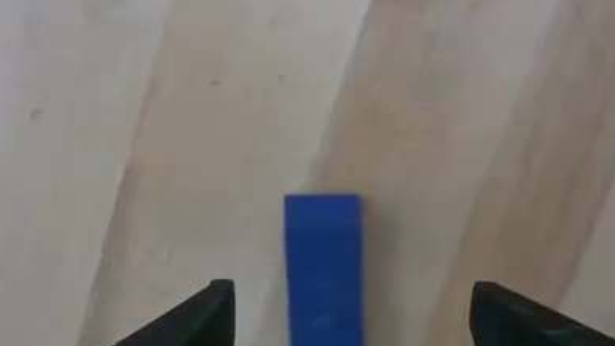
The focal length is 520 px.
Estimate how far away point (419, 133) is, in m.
0.137
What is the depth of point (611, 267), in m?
0.148
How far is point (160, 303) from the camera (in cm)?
14.5
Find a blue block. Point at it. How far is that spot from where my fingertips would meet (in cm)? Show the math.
Where the fingertips would meet: pixel (356, 305), depth ~ 11.0 cm
Blue block: pixel (325, 287), depth ~ 14.3 cm
Ahead = object depth - fingertip depth = 14.3 - 11.0 = 3.3 cm
Right of the fingertips ~ -0.5 cm
Down from the fingertips ~ 0.1 cm
Total distance = sqrt(ahead**2 + right**2 + down**2) = sqrt(3.3**2 + (-0.5)**2 + 0.1**2) = 3.3 cm
